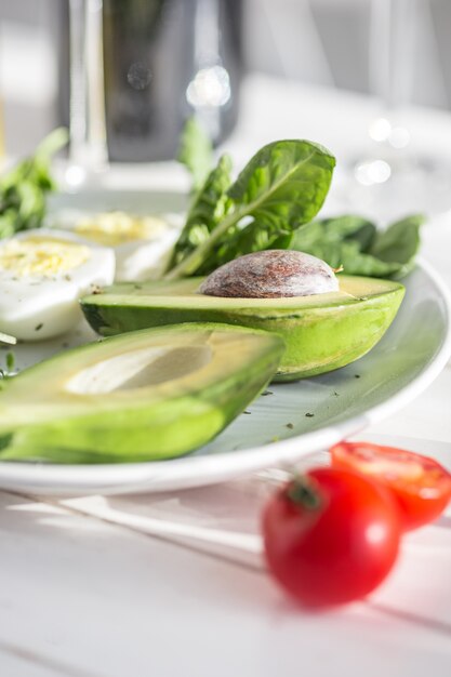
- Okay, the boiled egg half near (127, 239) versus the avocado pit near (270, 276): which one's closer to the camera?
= avocado pit
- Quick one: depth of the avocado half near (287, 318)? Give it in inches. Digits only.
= 17.7
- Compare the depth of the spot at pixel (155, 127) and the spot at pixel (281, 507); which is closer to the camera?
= spot at pixel (281, 507)
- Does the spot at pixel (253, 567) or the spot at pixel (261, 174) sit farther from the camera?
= spot at pixel (261, 174)
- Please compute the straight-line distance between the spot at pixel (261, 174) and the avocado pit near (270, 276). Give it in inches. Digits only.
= 2.5
